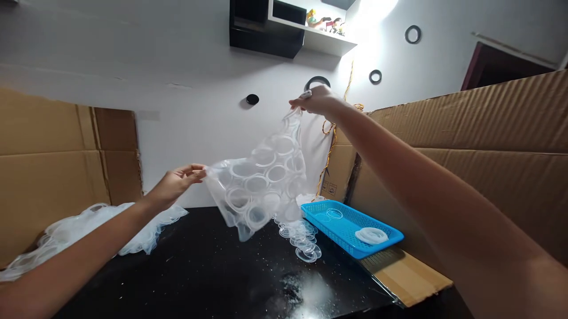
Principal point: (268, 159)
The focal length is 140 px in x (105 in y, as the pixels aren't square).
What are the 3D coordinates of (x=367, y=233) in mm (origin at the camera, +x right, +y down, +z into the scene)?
(337, 331, 469)

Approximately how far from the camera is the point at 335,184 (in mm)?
675

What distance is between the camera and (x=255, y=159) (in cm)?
32.1

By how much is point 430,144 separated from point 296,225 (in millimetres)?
534

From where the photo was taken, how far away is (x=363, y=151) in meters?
0.187

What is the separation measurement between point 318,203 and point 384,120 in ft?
1.653

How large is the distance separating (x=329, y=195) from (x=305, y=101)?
65.7 cm

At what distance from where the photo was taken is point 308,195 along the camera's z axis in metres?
0.687

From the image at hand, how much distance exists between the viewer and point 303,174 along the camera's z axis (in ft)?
1.056

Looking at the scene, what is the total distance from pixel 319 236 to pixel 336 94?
80.9 centimetres

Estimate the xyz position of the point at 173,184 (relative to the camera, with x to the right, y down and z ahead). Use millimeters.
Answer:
(-148, 51, 217)

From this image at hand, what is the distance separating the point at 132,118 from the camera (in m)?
0.488

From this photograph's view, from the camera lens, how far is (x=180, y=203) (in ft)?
2.053

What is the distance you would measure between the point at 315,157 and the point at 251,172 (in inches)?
19.34

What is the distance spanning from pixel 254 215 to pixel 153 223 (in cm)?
39.0

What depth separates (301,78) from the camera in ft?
2.055

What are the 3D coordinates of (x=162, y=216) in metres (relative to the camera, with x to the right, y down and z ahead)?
(-0.382, 0.273, 0.500)

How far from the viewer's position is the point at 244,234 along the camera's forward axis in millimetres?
277
